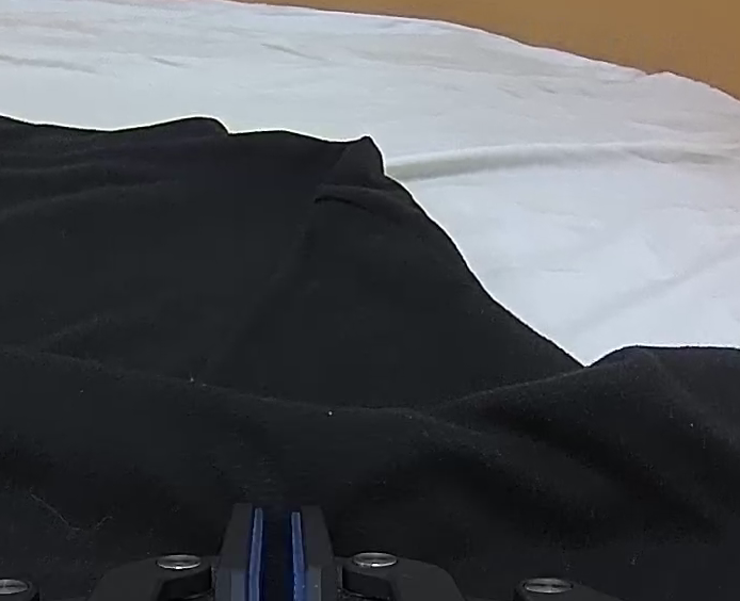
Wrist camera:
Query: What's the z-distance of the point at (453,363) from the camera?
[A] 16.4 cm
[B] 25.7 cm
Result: B
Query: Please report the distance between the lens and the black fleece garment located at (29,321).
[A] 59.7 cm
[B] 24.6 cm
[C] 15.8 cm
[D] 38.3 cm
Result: B
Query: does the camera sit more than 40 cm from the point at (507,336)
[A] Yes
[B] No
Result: B
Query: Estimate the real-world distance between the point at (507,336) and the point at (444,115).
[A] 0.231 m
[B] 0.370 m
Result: B
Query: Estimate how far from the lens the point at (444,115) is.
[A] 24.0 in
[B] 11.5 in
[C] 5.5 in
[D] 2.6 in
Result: A
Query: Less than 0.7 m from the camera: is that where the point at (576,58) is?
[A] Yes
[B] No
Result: B
